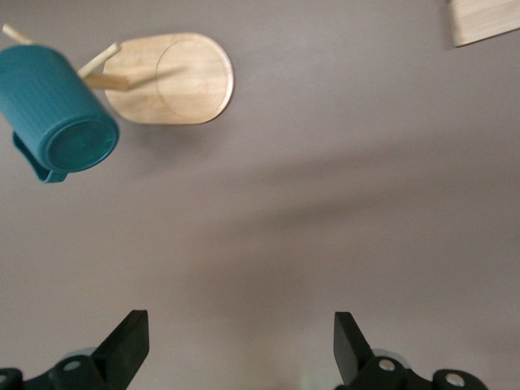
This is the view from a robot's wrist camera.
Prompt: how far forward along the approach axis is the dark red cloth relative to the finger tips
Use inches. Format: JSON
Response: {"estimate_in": null}

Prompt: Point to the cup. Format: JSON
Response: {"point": [57, 114]}

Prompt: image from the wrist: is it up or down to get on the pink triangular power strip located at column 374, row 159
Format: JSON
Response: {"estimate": null}

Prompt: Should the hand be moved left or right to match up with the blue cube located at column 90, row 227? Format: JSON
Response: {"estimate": null}

